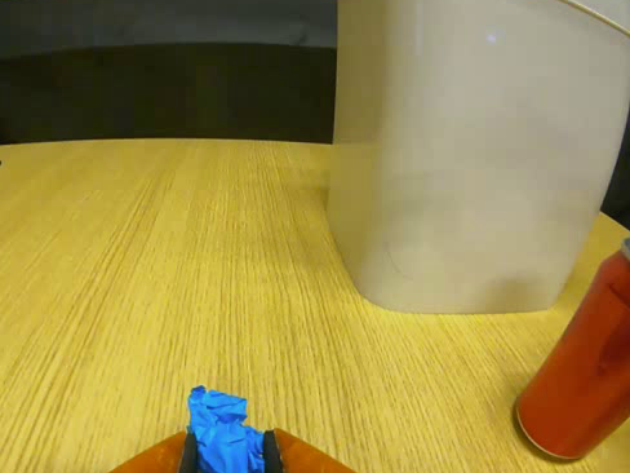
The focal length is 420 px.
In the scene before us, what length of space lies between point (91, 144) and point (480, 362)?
0.577 m

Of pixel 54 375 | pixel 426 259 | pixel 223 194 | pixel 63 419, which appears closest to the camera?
pixel 63 419

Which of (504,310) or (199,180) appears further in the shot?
(199,180)

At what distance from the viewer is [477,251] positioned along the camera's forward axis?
23.9cm

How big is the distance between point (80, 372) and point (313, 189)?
32.0cm

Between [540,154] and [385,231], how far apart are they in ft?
0.353

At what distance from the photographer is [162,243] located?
0.953ft

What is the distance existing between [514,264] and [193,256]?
0.720 ft

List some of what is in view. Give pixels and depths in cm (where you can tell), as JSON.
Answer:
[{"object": "wooden table", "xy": [31, 314], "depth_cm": 19.2}, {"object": "white bin", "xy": [477, 133], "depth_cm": 20.0}, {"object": "crumpled blue paper", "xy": [227, 460], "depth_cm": 12.1}, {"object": "red pop can", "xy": [609, 350]}]

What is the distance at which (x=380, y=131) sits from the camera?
0.222m

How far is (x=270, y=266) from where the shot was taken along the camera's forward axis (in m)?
0.282

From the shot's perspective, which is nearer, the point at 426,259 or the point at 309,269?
the point at 426,259

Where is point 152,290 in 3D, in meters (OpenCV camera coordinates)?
(-0.098, 0.037, 0.236)

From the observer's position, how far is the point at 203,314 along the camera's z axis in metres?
0.223

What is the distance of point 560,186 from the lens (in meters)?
0.221

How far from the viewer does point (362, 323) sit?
239 mm

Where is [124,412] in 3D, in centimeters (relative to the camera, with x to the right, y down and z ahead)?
(-8.1, 8.8, 15.1)

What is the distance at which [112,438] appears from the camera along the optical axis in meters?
0.137
